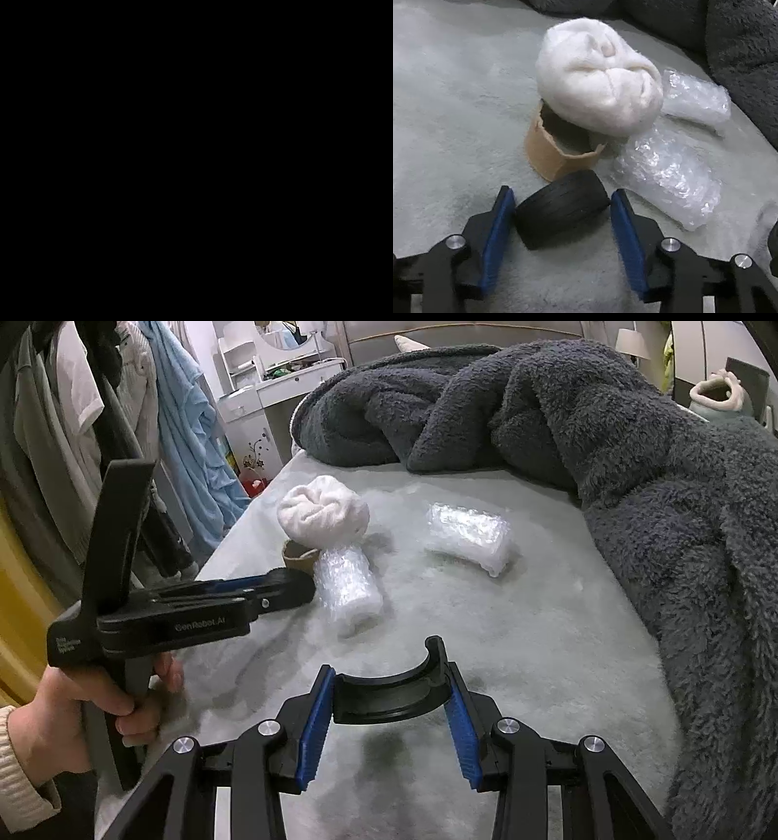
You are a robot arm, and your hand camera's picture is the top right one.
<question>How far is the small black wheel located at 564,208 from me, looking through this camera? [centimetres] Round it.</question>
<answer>Roughly 10 cm.</answer>
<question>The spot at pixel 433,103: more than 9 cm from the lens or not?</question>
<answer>Yes.</answer>
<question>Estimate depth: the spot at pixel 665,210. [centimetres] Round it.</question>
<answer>Roughly 14 cm.</answer>
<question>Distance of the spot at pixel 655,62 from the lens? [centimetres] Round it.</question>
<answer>Roughly 26 cm.</answer>
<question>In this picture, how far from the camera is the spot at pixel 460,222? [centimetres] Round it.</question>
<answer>Roughly 10 cm.</answer>
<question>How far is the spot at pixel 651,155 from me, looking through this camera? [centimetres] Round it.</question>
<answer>Roughly 13 cm.</answer>
